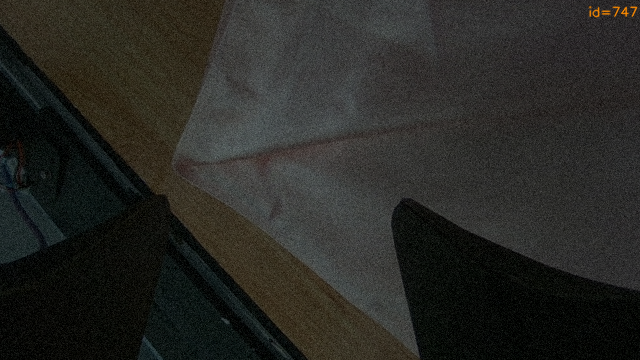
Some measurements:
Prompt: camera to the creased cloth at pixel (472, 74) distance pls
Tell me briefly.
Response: About 16.6 centimetres.

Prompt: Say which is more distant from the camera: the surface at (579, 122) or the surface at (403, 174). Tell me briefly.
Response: The farther one is the surface at (403, 174).

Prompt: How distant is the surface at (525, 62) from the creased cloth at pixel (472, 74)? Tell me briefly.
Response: Somewhere around 1.8 centimetres.

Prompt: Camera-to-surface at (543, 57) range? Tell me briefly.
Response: I'd say 15.2 centimetres.

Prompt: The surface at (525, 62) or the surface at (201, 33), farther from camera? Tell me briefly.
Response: The surface at (201, 33), it's more distant.

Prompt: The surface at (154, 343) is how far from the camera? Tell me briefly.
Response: 38.2 centimetres or so.

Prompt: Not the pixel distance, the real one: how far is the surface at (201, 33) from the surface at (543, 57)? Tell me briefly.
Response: Approximately 16.9 centimetres.

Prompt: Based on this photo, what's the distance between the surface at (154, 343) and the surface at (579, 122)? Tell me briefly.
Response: Just about 37.8 centimetres.

